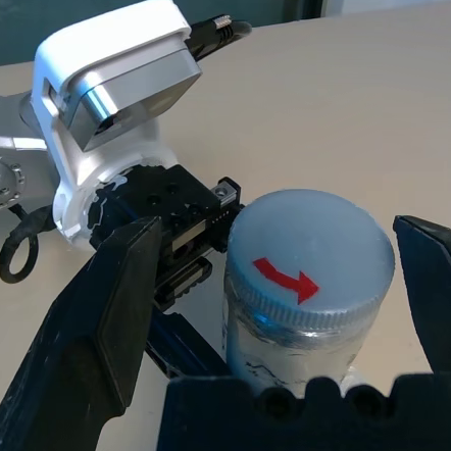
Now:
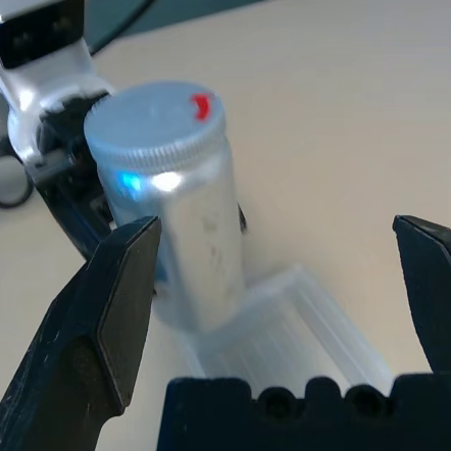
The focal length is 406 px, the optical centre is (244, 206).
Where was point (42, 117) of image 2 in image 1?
[97, 190]
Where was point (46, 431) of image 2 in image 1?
on the gripper
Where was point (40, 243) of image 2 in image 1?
[41, 286]
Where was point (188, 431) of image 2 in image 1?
on the gripper
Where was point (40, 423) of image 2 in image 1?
on the gripper
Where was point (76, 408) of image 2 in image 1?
on the gripper
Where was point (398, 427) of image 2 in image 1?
on the gripper
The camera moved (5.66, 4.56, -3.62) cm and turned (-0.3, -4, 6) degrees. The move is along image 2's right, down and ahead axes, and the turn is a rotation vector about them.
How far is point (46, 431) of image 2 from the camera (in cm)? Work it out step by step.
Same point in image 1: it moves with the camera, so can't triangulate
Depth ~ 6.7 cm
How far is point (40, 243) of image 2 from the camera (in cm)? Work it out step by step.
Same point in image 1: (41, 286)
Lens distortion: small
Corrected for the turn = (41, 286) rotated by (0.3, 4, -6) degrees = (84, 300)
Shift in y = 300 - 243 = 57 px
Pixels from centre = 300 - 206 = 94 px
Depth = (focal length * move down - pixels from centre * move ahead) / shift = (406 * 4.56 - 94 * (-3.62)) / 57 = (1851.36 - (-340.28)) / 57 = 2191.64 / 57 = 38.4 cm
